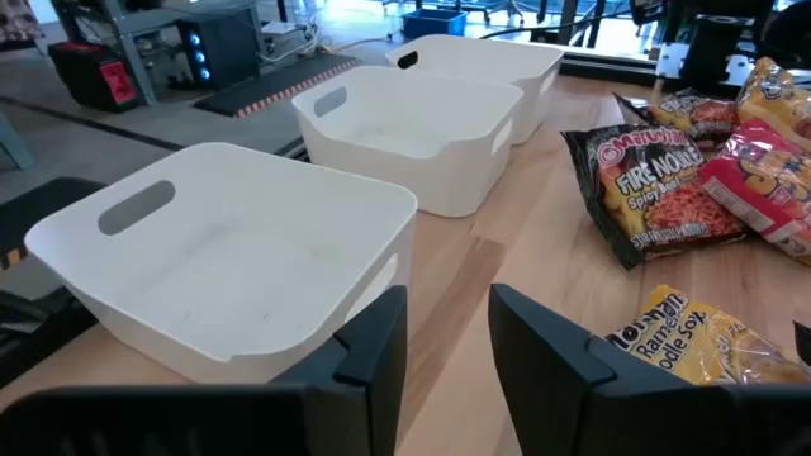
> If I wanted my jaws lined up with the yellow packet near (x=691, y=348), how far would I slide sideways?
That's 5.4 inches to the right.
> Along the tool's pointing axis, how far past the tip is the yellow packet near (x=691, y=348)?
3.2 inches ahead.
